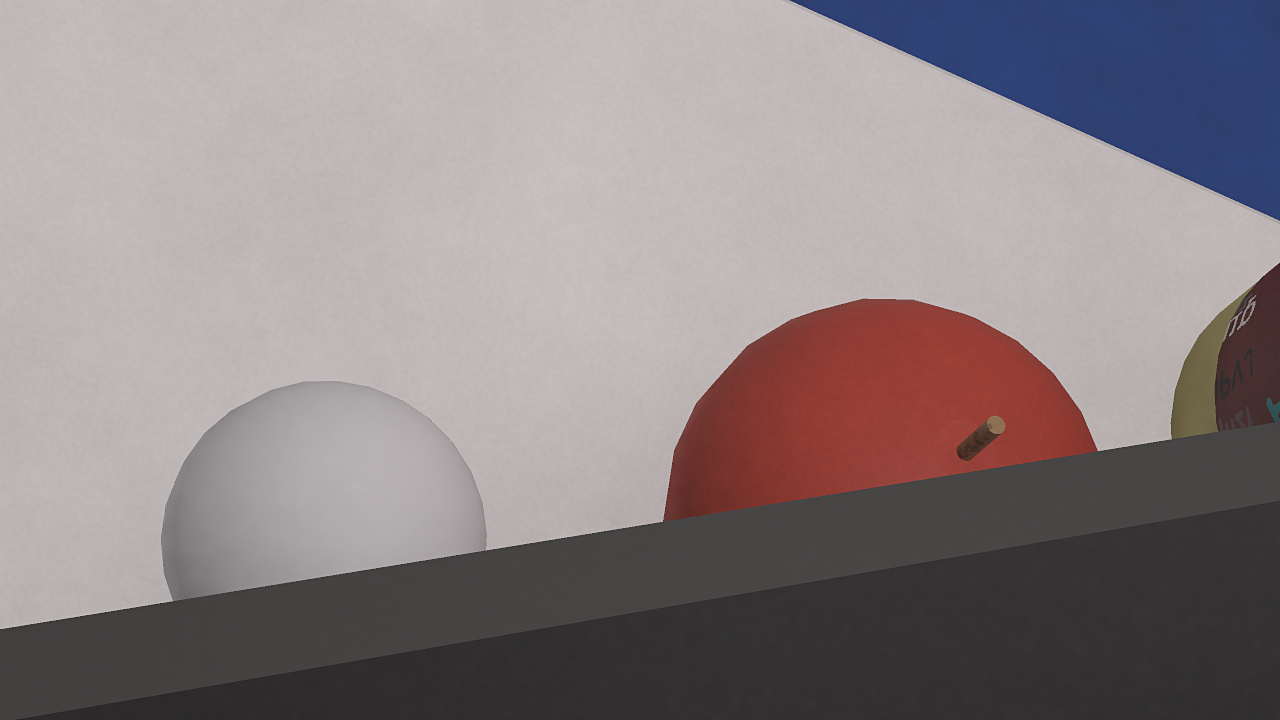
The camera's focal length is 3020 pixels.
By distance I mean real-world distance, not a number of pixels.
The segment joining the point at x=1234, y=470 and the point at x=866, y=444 has a length of 12.4 cm.
Of the point at x=845, y=379 and the point at x=295, y=627, the shallower in depth is the point at x=295, y=627.
distance from the point at x=118, y=188 to the point at x=1126, y=92 is roughly 109.9 cm
The picture puts the point at x=1234, y=470 at a depth of 26.9 cm.
From the point at x=263, y=546 to the point at x=845, y=379 it is 7.9 cm.
Of the point at x=1126, y=92 and the point at x=866, y=444, nearest the camera position is the point at x=866, y=444.
The camera is separated from the point at x=263, y=546 by 38.0 cm.
